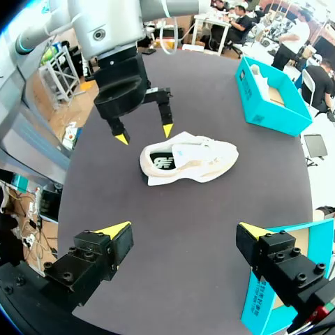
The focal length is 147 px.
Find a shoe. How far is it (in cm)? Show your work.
Location: (193, 159)
Edge pixels: (187, 131), (190, 178)
Size in the image = √((190 − 187)² + (178 − 131)²) = 47 px
Actual size ≈ 12.6 cm
Depth = focal length × actual size / size in the image = 147 × 12.6 / 47 = 39.4 cm
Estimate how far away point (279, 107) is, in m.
0.418
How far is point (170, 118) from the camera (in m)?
0.265
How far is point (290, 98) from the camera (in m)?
0.565
